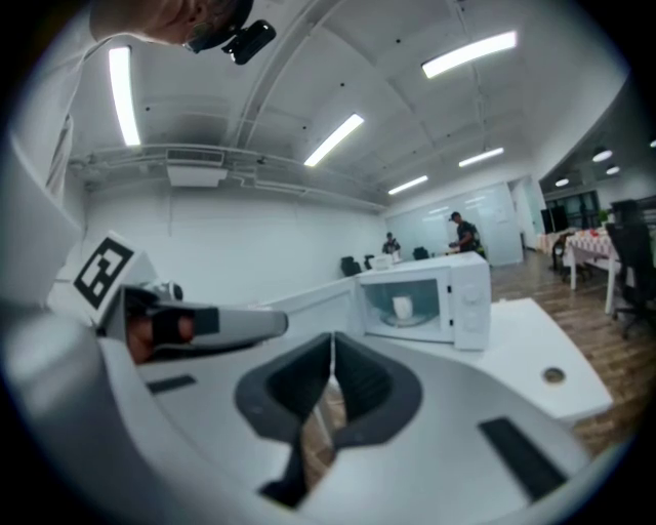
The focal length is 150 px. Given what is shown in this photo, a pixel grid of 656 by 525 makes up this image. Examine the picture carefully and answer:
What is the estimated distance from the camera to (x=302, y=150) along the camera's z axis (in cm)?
313.2

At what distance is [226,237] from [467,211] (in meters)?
6.242

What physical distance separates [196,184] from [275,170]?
169.4 centimetres

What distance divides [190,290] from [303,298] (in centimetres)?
298.2

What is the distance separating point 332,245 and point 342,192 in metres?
1.659

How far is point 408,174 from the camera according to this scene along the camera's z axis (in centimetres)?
461.4

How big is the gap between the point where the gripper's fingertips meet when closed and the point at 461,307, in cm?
41.9

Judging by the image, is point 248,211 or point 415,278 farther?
point 248,211

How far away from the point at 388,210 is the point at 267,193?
4546 millimetres

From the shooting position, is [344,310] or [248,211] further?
[248,211]

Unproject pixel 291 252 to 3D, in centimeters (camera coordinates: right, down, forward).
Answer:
(-90.0, -15.5, 351.0)

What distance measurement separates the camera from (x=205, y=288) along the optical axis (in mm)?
2331

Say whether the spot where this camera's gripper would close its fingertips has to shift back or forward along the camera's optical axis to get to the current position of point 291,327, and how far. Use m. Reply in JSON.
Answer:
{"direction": "forward", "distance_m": 0.297}

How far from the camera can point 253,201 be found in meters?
3.144

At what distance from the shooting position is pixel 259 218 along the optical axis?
317.6 centimetres

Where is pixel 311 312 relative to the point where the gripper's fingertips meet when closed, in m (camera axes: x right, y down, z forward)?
(-0.052, 0.107, 0.346)

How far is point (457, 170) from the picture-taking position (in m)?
3.610

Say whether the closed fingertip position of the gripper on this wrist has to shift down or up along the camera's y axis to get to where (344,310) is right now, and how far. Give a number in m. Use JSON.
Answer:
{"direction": "down", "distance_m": 0.130}

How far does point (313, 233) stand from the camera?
13.020 ft

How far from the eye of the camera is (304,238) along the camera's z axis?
379.1 centimetres

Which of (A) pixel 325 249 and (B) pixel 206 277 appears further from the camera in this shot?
(A) pixel 325 249

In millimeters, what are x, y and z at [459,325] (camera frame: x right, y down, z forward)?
(352, 181, 332)

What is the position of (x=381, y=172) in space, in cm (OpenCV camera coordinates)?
(170.2, -288.4, 462.6)

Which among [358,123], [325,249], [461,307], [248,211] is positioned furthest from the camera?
[325,249]

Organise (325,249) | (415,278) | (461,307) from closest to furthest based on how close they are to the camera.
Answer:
(461,307) < (415,278) < (325,249)

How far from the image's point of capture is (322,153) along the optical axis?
7.396 ft

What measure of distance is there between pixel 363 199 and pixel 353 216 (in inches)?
27.60
